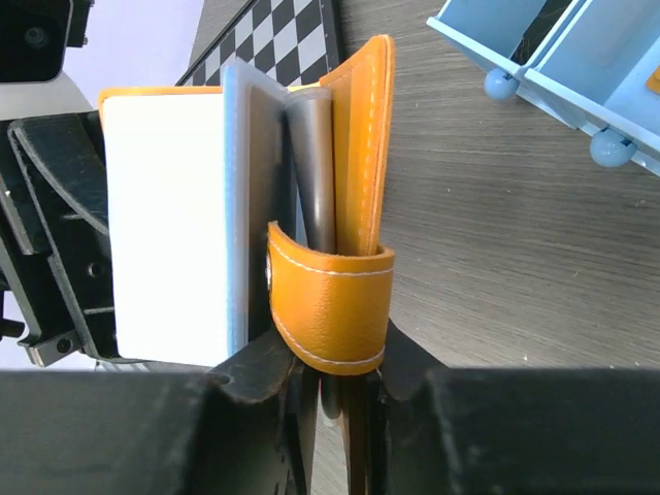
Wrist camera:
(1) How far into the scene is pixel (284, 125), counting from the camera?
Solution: 0.108 m
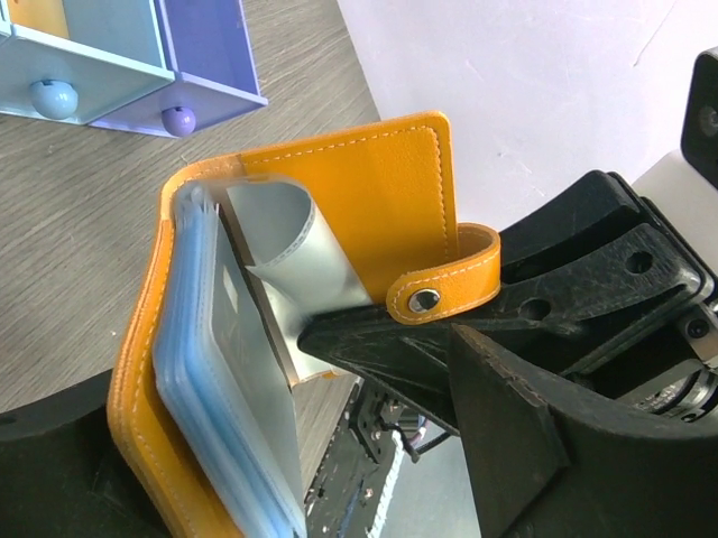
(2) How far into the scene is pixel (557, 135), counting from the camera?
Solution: 0.644 m
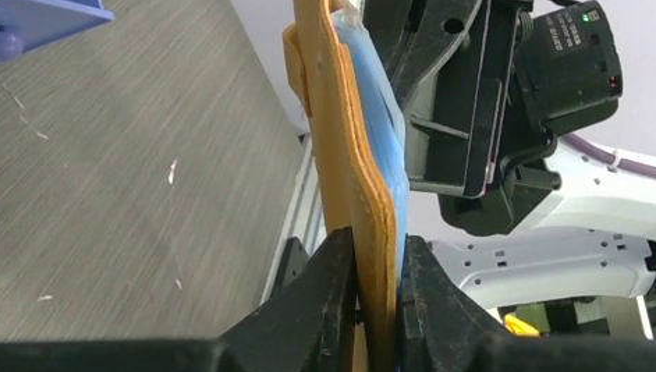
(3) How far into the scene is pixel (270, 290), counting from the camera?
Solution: 0.589 m
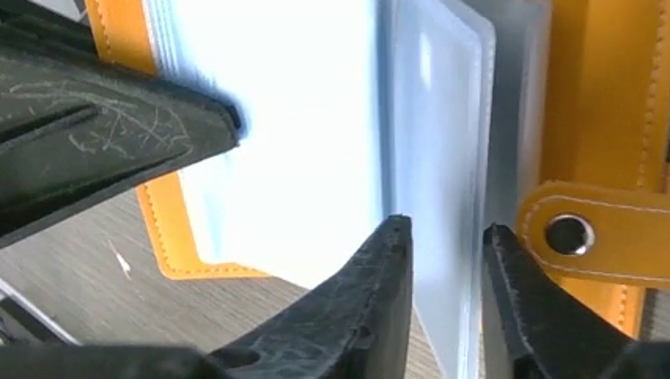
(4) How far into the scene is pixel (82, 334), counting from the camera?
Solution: 0.473 m
